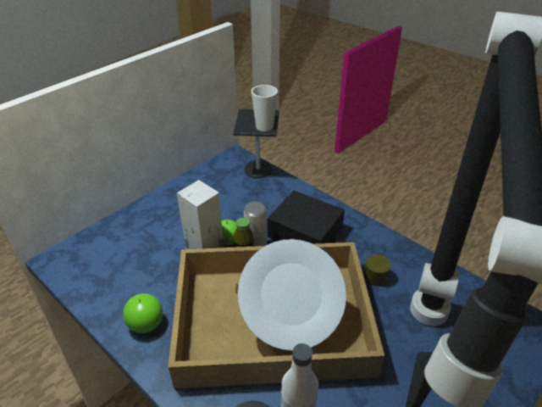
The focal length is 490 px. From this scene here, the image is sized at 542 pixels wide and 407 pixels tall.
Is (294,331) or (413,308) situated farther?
(413,308)

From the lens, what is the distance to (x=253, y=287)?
39.05 inches

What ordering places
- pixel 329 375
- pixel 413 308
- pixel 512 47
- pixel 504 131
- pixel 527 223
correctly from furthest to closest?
pixel 413 308 > pixel 329 375 > pixel 512 47 > pixel 504 131 > pixel 527 223

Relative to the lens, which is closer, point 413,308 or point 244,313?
point 244,313

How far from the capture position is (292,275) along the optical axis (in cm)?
101.2

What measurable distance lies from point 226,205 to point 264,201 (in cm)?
10.7

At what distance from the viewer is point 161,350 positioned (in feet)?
3.330

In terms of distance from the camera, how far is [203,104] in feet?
4.642

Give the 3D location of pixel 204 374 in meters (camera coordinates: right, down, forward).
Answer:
(-0.125, 0.320, 0.925)

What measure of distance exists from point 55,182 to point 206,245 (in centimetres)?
38.9

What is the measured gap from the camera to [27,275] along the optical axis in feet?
4.032

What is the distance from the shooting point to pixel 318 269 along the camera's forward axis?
1016 mm

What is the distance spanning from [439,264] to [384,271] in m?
0.161

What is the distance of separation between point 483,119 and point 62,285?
95.9 cm

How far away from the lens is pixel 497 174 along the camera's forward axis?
8.853ft

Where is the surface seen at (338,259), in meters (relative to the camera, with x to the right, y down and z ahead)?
(0.159, 0.133, 1.169)

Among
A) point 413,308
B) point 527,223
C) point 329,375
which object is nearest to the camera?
point 527,223

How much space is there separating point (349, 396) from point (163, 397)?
0.352 m

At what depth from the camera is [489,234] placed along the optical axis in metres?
2.335

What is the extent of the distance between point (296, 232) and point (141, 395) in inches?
37.18

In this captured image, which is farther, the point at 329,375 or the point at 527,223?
the point at 329,375

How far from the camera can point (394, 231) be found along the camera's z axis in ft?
4.215

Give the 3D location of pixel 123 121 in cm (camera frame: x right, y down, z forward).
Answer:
(-37.0, -20.5, 123.5)
